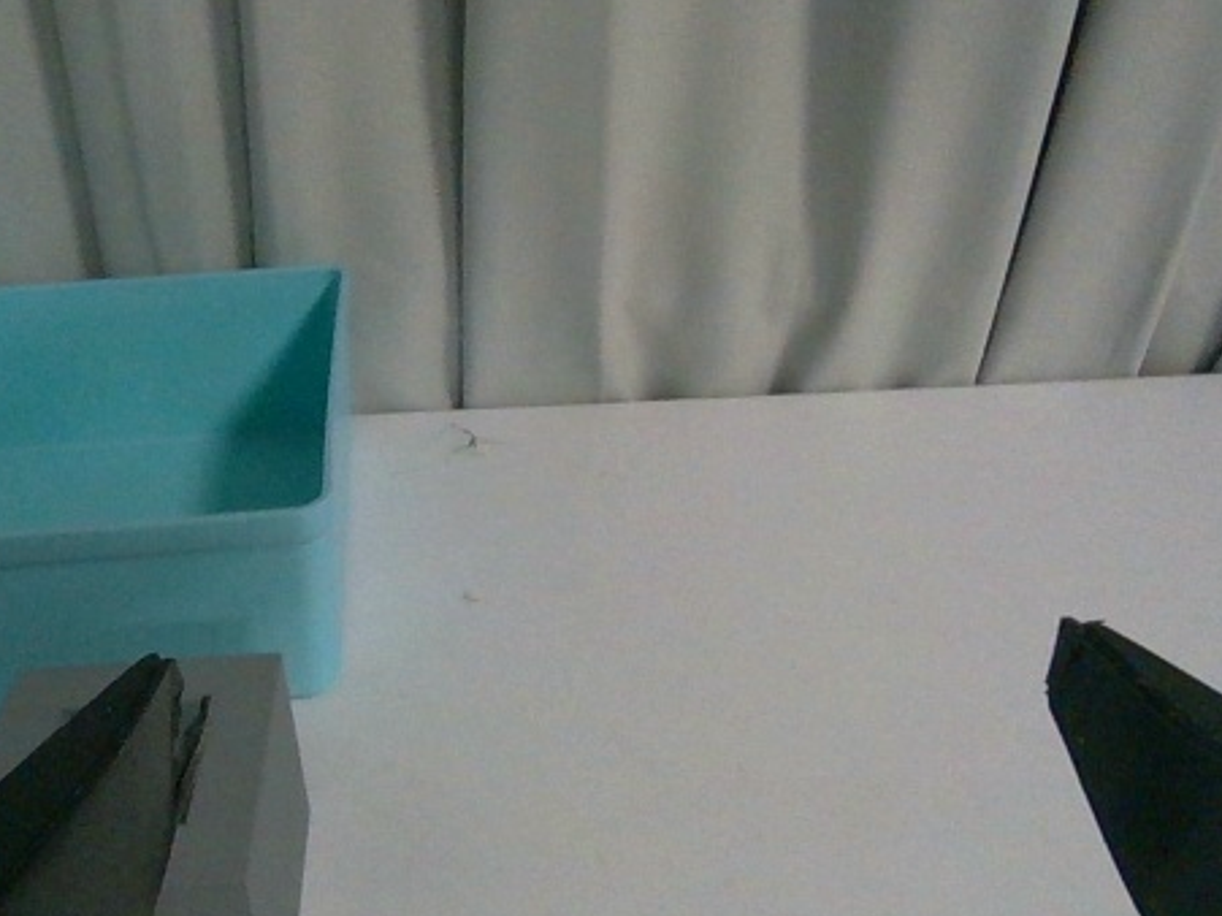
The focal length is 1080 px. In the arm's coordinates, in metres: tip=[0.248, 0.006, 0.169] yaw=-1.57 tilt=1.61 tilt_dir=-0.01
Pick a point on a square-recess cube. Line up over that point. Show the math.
Square-recess cube: pixel (228, 871)
Going straight down, the gripper lands: below the picture
Error right in the picture ≈ -0.082 m
Error up in the picture ≈ 0.121 m
Picture right, in the arm's axes = (cos(yaw), sin(yaw)) = (cos(-1.57), sin(-1.57)) = (0.001, -1.000)
Picture up, in the arm's axes = (-sin(yaw), cos(yaw)) = (1.000, 0.001)
Move = error right × picture right + error up × picture up = -0.082 × (0.001, -1.000) + 0.121 × (1.000, 0.001) = (0.121, 0.082) m
Goal = tip + move = (0.248, 0.006) + (0.121, 0.082) = (0.369, 0.088) m
Distance to move = √(0.121² + 0.082²) = 0.146 m
Lined up before moving (within 0.02 m)? 0.146 ≥ 0.02, so no
